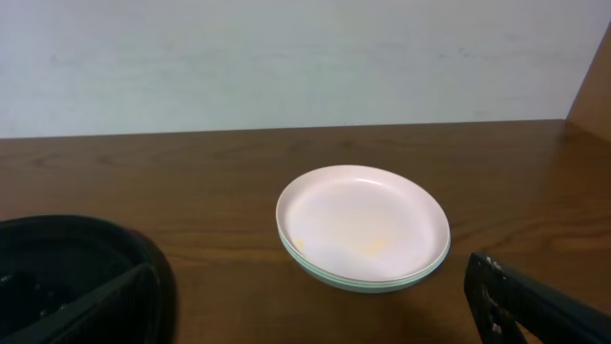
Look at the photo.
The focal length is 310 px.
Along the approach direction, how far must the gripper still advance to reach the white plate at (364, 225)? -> 225 mm
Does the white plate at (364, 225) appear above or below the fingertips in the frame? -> above
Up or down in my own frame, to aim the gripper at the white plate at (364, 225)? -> down
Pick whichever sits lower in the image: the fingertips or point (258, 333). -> point (258, 333)
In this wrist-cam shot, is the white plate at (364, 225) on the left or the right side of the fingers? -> right
